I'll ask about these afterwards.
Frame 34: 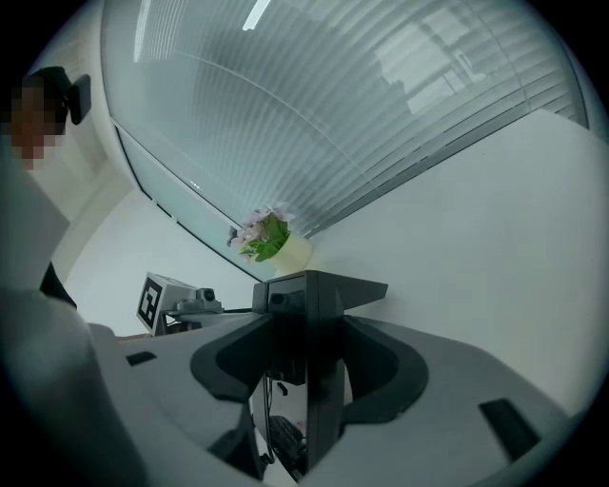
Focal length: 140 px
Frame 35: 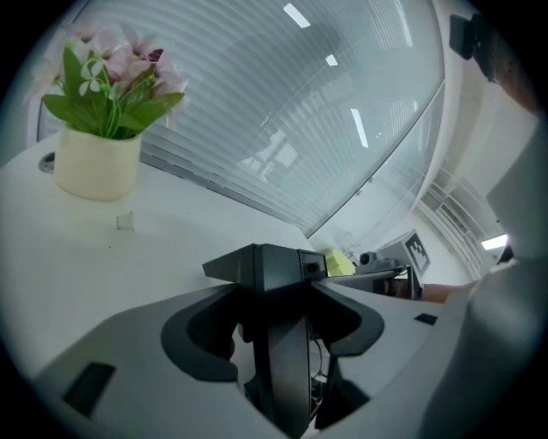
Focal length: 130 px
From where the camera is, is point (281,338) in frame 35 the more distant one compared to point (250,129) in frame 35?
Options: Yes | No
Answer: No
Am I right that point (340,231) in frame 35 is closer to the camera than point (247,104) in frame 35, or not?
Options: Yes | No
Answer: No
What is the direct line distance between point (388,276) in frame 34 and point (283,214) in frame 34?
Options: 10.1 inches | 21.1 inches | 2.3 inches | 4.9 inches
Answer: 10.1 inches
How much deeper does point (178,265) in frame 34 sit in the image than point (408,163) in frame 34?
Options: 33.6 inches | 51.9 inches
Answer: 33.6 inches
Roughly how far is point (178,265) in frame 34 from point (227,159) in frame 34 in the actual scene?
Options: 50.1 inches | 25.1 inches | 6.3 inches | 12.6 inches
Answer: 50.1 inches
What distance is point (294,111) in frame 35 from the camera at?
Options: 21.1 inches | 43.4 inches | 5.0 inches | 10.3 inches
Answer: 10.3 inches
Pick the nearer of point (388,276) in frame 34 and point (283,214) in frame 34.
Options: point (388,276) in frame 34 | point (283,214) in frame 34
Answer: point (388,276) in frame 34
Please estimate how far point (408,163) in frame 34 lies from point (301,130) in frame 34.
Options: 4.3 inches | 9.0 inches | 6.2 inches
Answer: 9.0 inches
